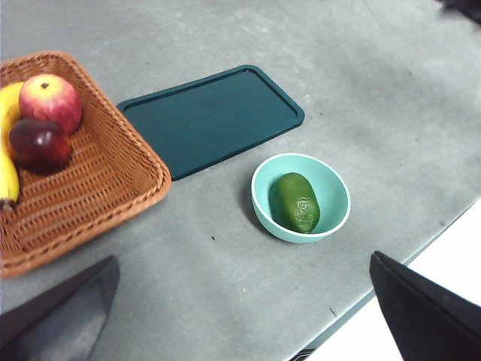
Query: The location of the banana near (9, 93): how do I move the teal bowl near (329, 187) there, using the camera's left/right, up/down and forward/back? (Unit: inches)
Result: left: 16.0 / up: 4.7 / back: 0.6
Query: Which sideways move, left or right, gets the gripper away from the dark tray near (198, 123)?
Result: right
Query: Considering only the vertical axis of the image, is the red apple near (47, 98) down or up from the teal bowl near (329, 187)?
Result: up
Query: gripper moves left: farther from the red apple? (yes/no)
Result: no
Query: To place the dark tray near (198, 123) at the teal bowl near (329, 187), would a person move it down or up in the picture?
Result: down
